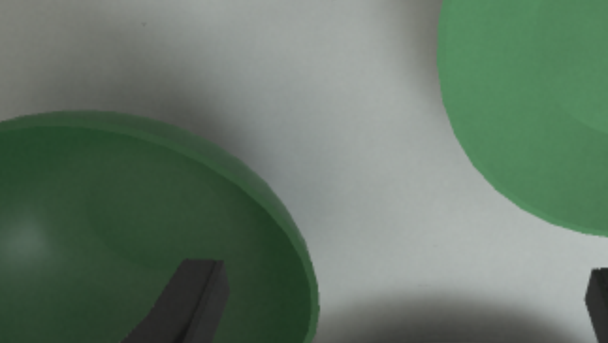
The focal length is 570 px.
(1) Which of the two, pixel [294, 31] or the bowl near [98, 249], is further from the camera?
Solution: The bowl near [98, 249]
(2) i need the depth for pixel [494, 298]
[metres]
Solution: 0.274 metres
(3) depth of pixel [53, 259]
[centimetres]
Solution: 27.8 centimetres
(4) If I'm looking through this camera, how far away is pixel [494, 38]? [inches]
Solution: 7.4 inches
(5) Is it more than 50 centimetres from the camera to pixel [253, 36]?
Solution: No
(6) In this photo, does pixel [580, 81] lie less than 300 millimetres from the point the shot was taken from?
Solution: Yes
